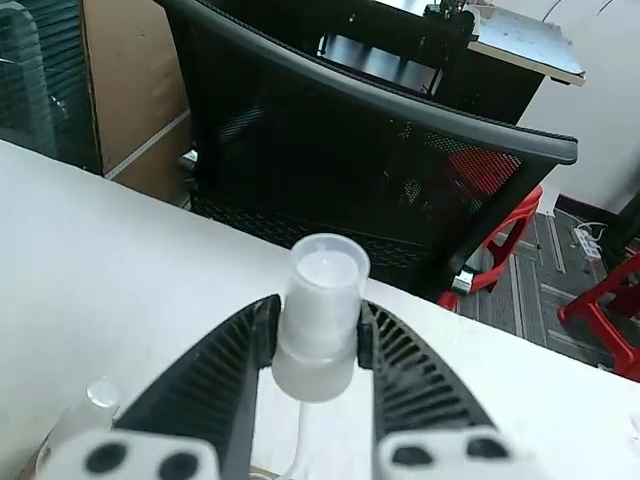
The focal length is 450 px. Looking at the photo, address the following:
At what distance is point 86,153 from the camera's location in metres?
1.121

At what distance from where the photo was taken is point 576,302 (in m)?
1.461

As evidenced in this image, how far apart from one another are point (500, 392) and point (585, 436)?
0.083 metres

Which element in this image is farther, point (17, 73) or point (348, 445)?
point (17, 73)

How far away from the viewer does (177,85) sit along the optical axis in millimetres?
1316

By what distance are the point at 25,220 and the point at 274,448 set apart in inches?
12.71

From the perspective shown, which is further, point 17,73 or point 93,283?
point 17,73

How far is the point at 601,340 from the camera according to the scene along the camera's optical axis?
53.51 inches

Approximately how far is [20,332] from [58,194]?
6.74 inches

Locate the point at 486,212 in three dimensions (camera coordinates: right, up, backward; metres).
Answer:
(0.185, 0.033, -0.535)

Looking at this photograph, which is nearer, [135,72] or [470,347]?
[470,347]

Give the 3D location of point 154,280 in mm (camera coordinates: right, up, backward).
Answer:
(-165, -38, -425)

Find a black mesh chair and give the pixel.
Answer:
(400,170)

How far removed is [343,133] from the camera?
504 mm

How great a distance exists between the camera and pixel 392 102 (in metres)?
0.405

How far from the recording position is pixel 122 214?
474 mm

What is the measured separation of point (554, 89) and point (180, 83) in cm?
131.8

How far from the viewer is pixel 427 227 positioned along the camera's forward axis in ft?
1.980
